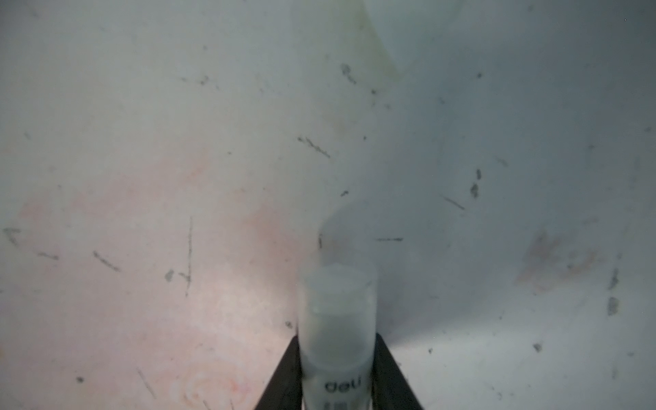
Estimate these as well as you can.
Between the point at 463,148 and the point at 277,342, how much farther out is the latter? Give it in mm.
Answer: 21
Depth estimate for the point at 166,79, please. Give it in mm.
Answer: 68
The point at 417,133 and the point at 168,287: distance? Give it in mm.
Answer: 103
What's the camera depth reading for the point at 301,221? Give it in mm.
Answer: 81
Can you tell how far the point at 168,287 is from the camera? Give it in mm.
Answer: 88
